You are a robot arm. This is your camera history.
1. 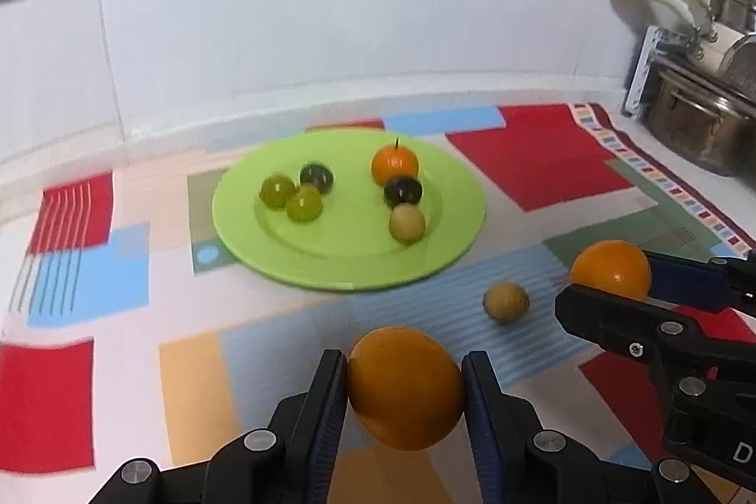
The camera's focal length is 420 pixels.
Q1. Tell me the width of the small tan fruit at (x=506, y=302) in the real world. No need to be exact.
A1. The physical width of the small tan fruit at (x=506, y=302) comes out to 3 cm.

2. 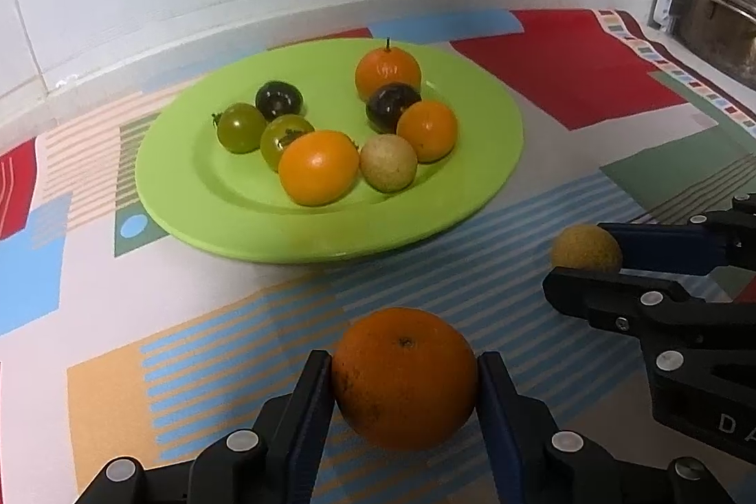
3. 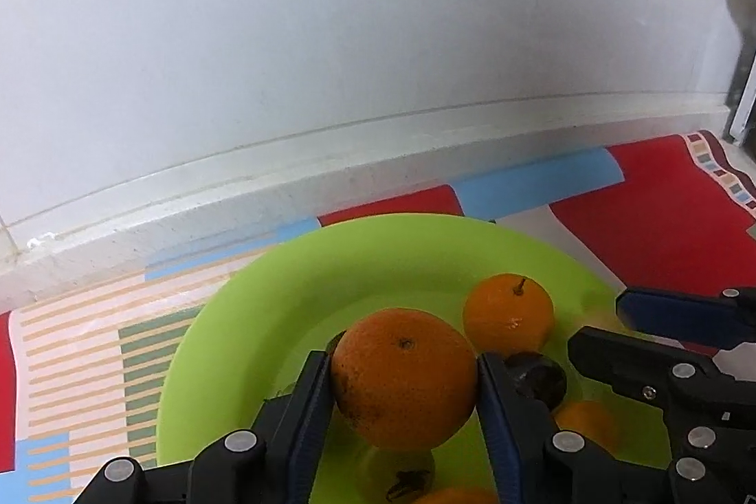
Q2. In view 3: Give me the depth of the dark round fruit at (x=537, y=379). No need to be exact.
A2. The dark round fruit at (x=537, y=379) is at a depth of 15 cm.

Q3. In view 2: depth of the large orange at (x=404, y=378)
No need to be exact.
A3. The camera sees the large orange at (x=404, y=378) at a depth of 10 cm.

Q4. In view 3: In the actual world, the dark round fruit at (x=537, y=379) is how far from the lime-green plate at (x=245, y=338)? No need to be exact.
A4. The dark round fruit at (x=537, y=379) and the lime-green plate at (x=245, y=338) sit about 13 cm from each other.

